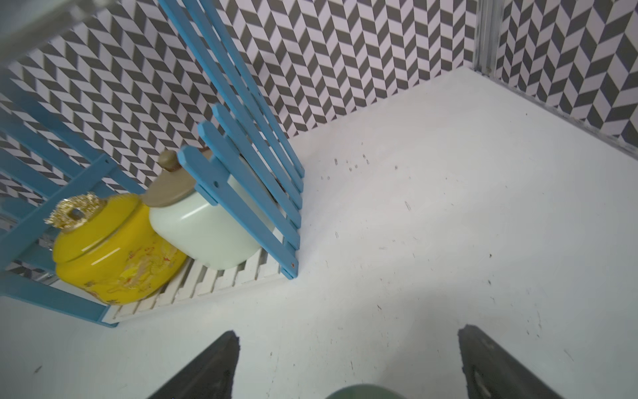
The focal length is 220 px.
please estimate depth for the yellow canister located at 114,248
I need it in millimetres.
253

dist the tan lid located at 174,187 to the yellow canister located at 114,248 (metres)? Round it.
0.11

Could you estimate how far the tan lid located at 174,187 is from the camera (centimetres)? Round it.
23

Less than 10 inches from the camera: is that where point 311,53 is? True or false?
False

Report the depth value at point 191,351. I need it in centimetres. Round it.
24

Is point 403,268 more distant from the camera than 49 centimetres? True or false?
False

